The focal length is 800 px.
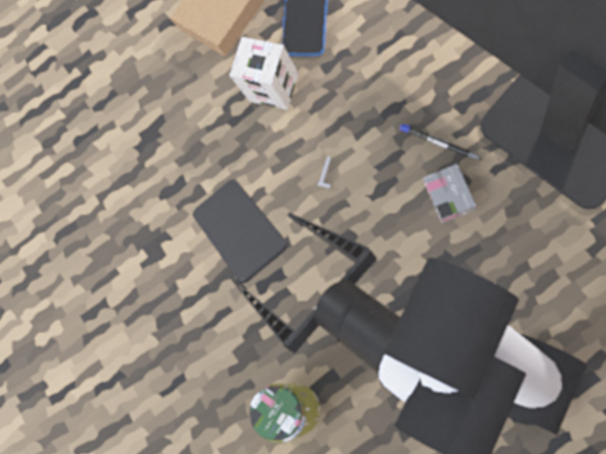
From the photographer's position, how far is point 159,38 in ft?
4.539

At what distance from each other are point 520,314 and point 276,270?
0.375m

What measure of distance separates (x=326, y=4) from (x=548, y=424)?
753 mm

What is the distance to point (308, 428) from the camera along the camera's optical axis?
1149 mm

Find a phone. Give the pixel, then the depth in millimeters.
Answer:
(305, 13), 1328 millimeters

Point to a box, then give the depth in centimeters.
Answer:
[449, 194], 120.0 centimeters

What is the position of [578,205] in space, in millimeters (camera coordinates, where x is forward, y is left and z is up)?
(1184, -408, 32)

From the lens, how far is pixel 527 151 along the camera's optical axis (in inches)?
47.64

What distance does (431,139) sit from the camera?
1243 millimetres

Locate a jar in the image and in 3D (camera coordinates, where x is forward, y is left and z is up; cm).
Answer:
(284, 412), at (108.4, 2.4, -25.0)

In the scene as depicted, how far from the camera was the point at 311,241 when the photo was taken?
4.137 feet

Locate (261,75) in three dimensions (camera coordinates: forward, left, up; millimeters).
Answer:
(1202, 63, 230)

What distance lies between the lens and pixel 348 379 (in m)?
1.210

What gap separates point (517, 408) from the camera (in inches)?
37.63

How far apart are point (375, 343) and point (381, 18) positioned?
71.6 cm

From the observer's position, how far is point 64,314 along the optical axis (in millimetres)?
1321

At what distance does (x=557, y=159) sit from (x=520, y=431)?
401mm
